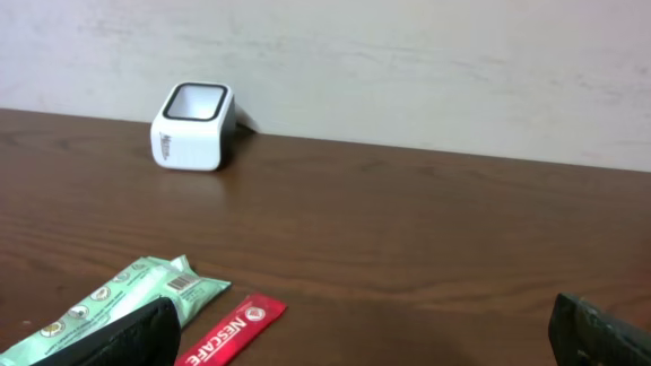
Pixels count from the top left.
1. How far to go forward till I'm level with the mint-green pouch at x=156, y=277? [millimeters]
164 millimeters.
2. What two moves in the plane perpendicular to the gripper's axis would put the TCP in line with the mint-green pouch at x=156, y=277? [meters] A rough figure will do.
Left: 0.16 meters, then down: 0.11 meters.
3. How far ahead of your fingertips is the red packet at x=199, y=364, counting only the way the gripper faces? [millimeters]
104 millimeters.
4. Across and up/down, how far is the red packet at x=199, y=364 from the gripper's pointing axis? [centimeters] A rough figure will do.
Left: 11 centimeters, then down: 14 centimeters.
